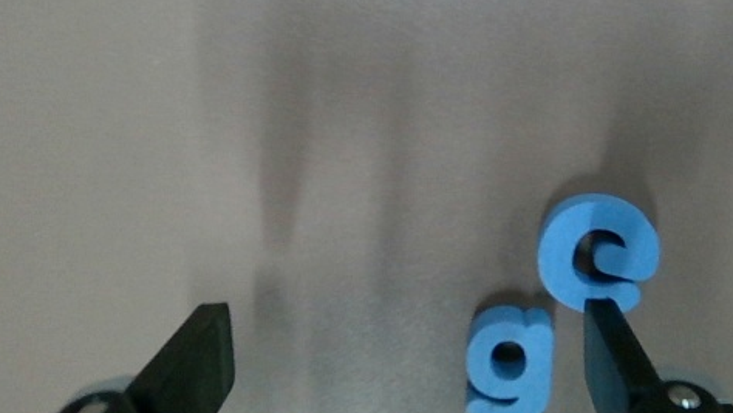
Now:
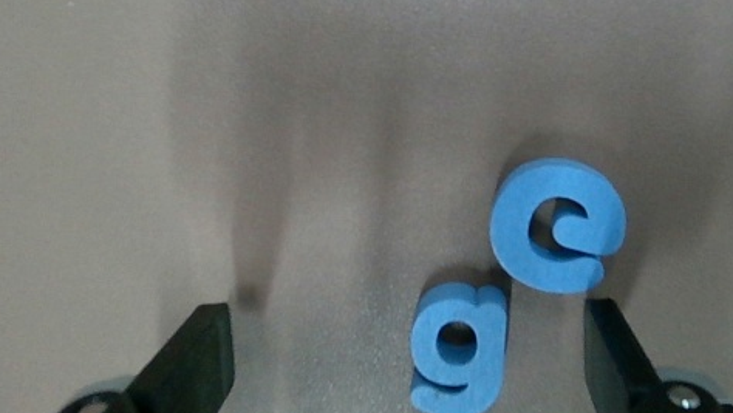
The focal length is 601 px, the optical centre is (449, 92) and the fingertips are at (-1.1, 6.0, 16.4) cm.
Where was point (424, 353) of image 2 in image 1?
[479, 370]
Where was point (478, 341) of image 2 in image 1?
[527, 359]
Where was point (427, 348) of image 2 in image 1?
[482, 365]
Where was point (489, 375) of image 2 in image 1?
[537, 389]
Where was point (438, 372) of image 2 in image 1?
[491, 386]
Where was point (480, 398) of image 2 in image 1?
[529, 410]
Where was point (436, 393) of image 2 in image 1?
[491, 406]
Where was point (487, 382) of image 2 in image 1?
[536, 396]
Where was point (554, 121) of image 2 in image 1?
[591, 161]
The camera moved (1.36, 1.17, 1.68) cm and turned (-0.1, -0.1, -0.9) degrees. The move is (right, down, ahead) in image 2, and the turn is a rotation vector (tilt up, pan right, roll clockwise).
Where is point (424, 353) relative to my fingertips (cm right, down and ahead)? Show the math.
Match in image 1: (479, 370)
Lens distortion: small
Corrected for the turn = (479, 370) rotated by (0.1, 0.1, 0.9) degrees = (476, 369)
Disparity in x = 476 - 424 = 52 px
Pixels from centre = 476 - 449 = 27 px
Depth = (focal length * move right - pixels from centre * move ahead) / disparity = (601 * 1.36 - 27 * 1.68) / 52 = (817.36 - 45.36) / 52 = 772 / 52 = 14.8 cm
Right of the camera = (x - centre x) * depth / focal length = (424 - 449) * 14.8 / 601 = -0.6 cm
Down from the camera = (y - centre y) * depth / focal length = (353 - 92) * 14.8 / 601 = 6.4 cm
From the fingertips = (right, down, depth) - fingertips = (-0.6, 6.4, 14.8) - (-1.1, 6.0, 16.4) = (0.5, 0.4, -1.6) cm
If I closed now, would that point be between the fingertips? yes
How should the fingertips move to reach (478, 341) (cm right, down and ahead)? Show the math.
Match in image 1: (527, 359)
Lens distortion: small
Corrected for the turn = (527, 359) rotated by (0.1, 0.1, 0.9) degrees = (524, 359)
Disparity in x = 524 - 478 = 46 px
Pixels from centre = 524 - 449 = 75 px
Depth = (focal length * move right - pixels from centre * move ahead) / disparity = (601 * 1.36 - 75 * 1.68) / 46 = (817.36 - 126) / 46 = 691.36 / 46 = 15.0 cm
Right of the camera = (x - centre x) * depth / focal length = (478 - 449) * 15.0 / 601 = 0.7 cm
Down from the camera = (y - centre y) * depth / focal length = (341 - 92) * 15.0 / 601 = 6.2 cm
From the fingertips = (right, down, depth) - fingertips = (0.7, 6.2, 15.0) - (-1.1, 6.0, 16.4) = (1.8, 0.2, -1.4) cm
If I closed now, would that point be between the fingertips? yes
